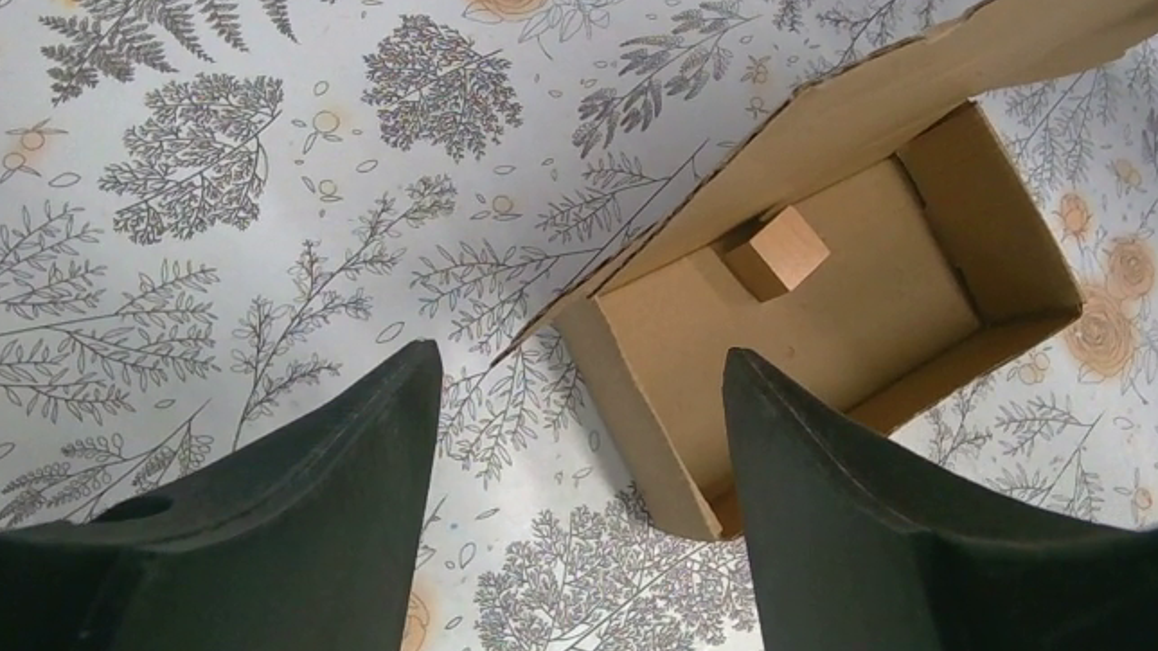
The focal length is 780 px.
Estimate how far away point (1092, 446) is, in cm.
34.4
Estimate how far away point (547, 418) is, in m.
0.284
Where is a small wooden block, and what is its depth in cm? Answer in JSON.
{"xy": [781, 254], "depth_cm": 29.9}
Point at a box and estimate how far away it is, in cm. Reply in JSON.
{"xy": [934, 294], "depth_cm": 34.0}
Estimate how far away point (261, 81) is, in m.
0.285
